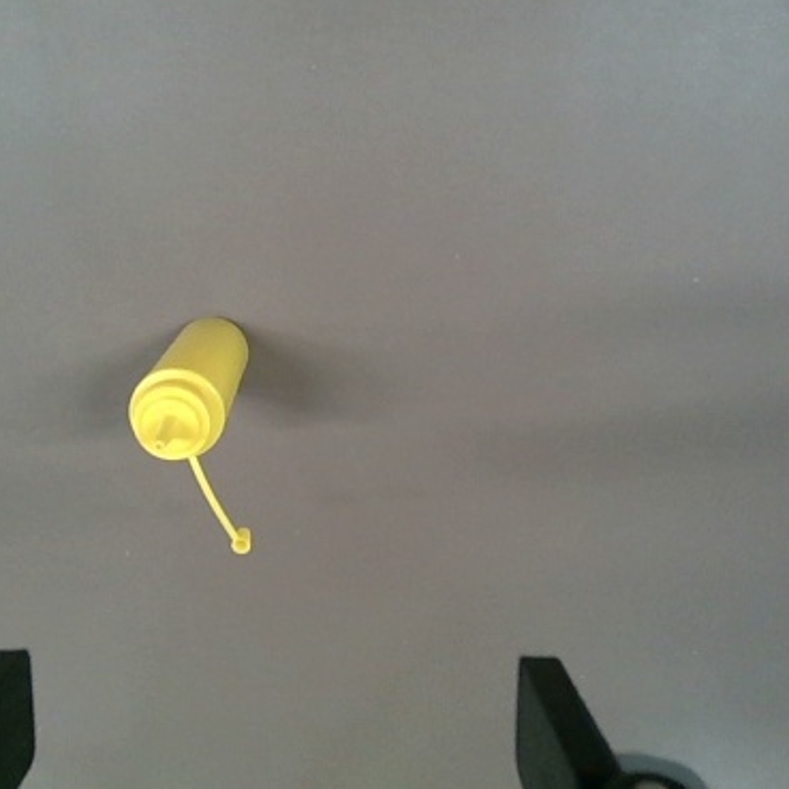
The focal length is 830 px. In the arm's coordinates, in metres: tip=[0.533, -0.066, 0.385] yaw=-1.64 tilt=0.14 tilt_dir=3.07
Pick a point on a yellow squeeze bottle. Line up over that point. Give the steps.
Yellow squeeze bottle: at (182, 400)
Going straight down, the gripper lands at: (313, 316)
Error right in the image ~ -0.062 m
Error up in the image ~ -0.014 m
Image right, in the arm's axes = (cos(yaw), sin(yaw)) = (cos(-1.64), sin(-1.64)) = (-0.069, -0.998)
Image up, in the arm's axes = (-sin(yaw), cos(yaw)) = (0.998, -0.069)
Move = error right * image right + error up * image up = -0.062 * (-0.069, -0.998) + (-0.014) * (0.998, -0.069) = (-0.010, 0.063) m
Goal = tip + move = (0.533, -0.066) + (-0.010, 0.063) = (0.523, -0.003) m
Distance to move = sqrt((-0.010)**2 + 0.063**2) = 0.064 m
Lined up before moving (within 0.02 m)? 0.064 >= 0.02, so no
